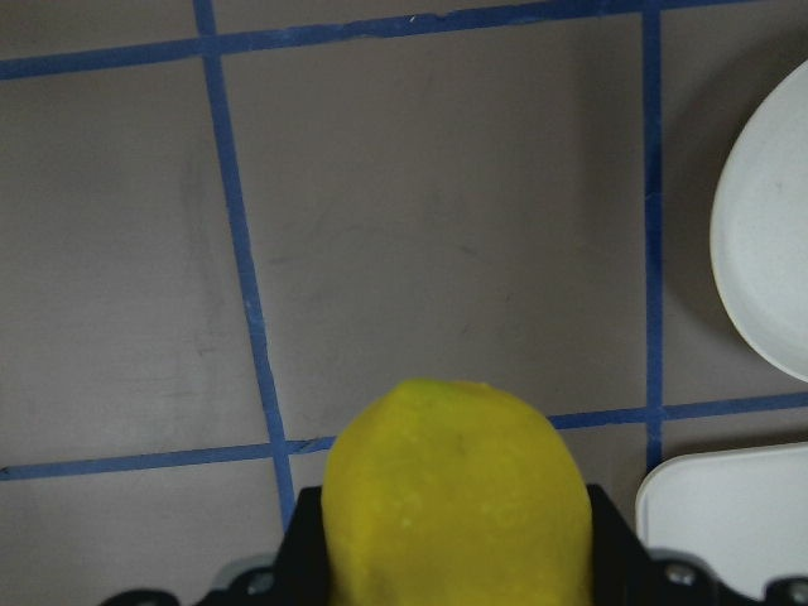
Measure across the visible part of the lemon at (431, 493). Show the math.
Actual size ≈ 6.6 cm
Opposite edges: (322, 493), (586, 493)
Size in the image = 586 − 322 = 264 px
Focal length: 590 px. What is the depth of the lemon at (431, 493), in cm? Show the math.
Distance = focal length × actual size / size in the image = 590 × 6.6 / 264 = 14.8 cm
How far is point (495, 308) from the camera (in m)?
0.35
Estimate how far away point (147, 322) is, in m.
0.35
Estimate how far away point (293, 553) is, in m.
0.12
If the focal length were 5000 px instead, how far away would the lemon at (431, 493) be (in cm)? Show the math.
Distance = focal length × actual size / size in the image = 5000 × 6.6 / 264 = 125.0 cm
